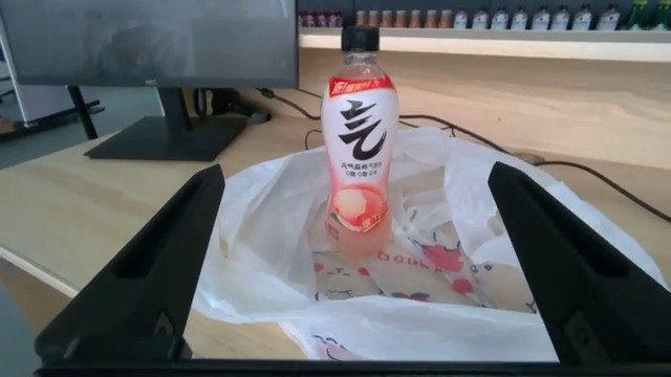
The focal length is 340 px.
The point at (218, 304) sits 223mm from the camera.
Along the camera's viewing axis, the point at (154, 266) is 77mm out.
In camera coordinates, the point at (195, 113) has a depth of 687mm.
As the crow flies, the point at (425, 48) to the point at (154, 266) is 460mm.
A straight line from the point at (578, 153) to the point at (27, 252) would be 683mm long.
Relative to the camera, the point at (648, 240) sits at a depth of 332mm.
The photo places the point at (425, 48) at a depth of 457mm.
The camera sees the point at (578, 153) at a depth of 491mm.
